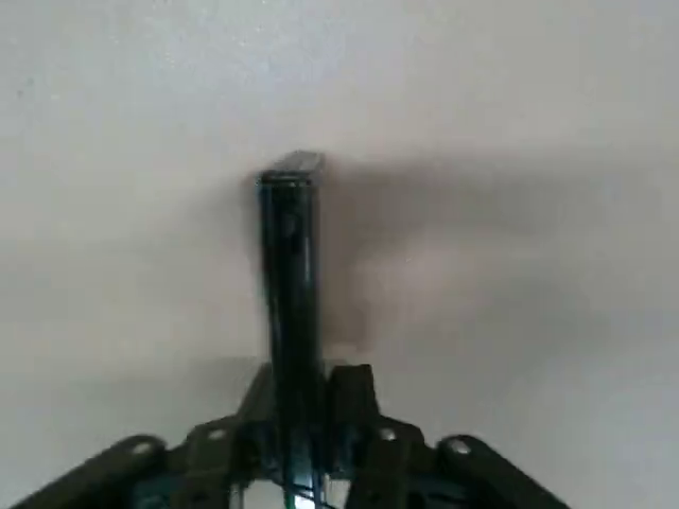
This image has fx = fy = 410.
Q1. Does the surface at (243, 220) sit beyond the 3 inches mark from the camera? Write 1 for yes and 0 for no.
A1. 1

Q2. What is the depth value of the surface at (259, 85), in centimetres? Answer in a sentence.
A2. The surface at (259, 85) sits 14.7 centimetres from the camera.

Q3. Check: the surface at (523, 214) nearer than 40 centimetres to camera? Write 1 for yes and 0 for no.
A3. 1

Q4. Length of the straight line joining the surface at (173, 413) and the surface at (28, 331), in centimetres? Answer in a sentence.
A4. In the real scene, the surface at (173, 413) and the surface at (28, 331) are separated by 7.4 centimetres, point to point.

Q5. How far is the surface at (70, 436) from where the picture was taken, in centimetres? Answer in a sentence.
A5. The surface at (70, 436) has a depth from the camera of 20.2 centimetres.

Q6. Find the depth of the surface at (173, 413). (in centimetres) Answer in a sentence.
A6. The surface at (173, 413) sits 19.5 centimetres from the camera.

